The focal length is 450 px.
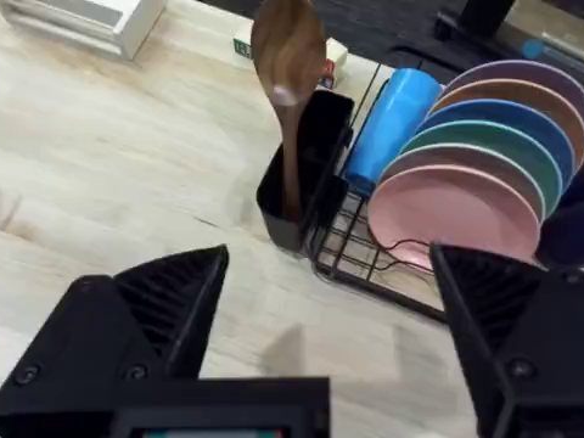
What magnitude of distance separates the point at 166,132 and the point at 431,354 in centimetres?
42.7

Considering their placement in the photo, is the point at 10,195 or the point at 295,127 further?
the point at 10,195

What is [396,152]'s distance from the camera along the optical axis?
1.638 ft

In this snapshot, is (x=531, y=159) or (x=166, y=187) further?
(x=166, y=187)

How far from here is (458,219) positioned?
0.467 m

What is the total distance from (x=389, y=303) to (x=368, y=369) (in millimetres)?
79

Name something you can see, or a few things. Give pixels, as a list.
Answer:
- utensil cup (314, 164)

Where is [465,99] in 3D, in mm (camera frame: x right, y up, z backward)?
(182, 126, -455)

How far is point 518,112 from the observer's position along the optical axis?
16.40 inches

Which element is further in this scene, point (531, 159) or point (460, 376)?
point (460, 376)

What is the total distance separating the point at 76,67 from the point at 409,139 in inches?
18.01

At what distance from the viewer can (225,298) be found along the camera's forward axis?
0.513m

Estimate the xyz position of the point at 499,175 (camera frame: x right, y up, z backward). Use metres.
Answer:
(0.198, 0.041, -0.411)

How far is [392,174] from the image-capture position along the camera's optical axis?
1.511ft

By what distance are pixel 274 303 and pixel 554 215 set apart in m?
0.350

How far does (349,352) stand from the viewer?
0.497 meters

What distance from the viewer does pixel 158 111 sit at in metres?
0.597

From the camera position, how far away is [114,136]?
1.907ft
